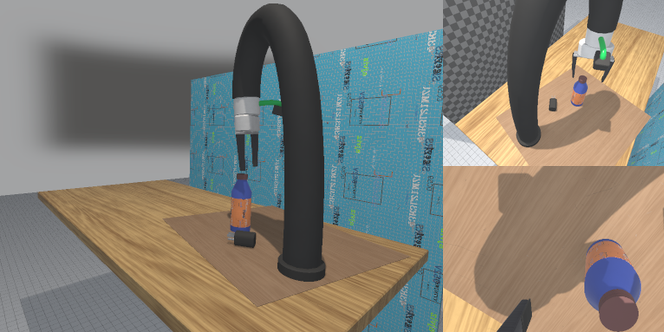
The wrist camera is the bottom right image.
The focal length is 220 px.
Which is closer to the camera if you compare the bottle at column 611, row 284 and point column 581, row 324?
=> It's the bottle at column 611, row 284.
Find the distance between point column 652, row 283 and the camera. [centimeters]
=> Maybe 30.9 cm.
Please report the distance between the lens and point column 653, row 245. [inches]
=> Somewhere near 11.7 in.
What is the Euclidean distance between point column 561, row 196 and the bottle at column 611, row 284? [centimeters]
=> 16.0 cm or so.
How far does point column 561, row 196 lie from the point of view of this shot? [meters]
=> I'd estimate 0.301 m.
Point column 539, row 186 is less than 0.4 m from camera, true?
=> Yep.
